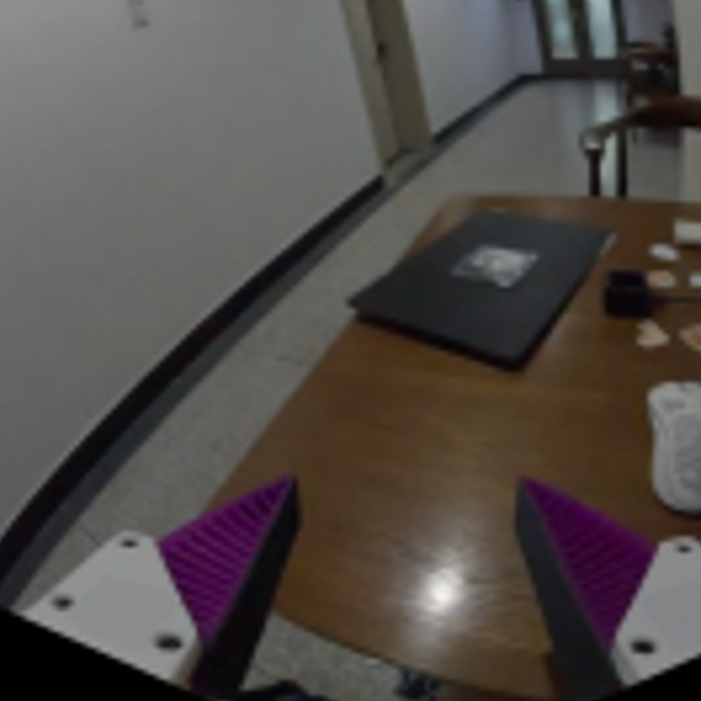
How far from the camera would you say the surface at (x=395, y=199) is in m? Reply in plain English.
That's 3.15m.
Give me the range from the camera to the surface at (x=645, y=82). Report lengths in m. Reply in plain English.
Roughly 3.05m.
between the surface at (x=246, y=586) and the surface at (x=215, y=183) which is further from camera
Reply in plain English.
Looks like the surface at (x=215, y=183).
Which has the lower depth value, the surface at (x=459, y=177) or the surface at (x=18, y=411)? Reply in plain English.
The surface at (x=18, y=411).
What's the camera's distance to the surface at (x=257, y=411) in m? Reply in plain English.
1.78m from the camera.
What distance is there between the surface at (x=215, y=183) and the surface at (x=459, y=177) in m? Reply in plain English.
Around 1.94m, point to point.
